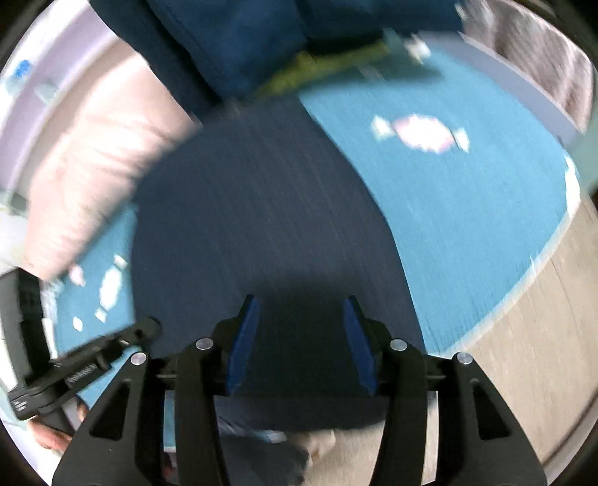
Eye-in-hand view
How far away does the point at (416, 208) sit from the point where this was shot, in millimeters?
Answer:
263
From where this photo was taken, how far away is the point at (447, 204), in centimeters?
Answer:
25.2
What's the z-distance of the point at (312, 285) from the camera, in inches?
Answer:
6.4
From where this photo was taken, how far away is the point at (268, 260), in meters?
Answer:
0.172
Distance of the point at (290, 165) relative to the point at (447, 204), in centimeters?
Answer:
21.1
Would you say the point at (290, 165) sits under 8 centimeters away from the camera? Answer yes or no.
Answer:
no
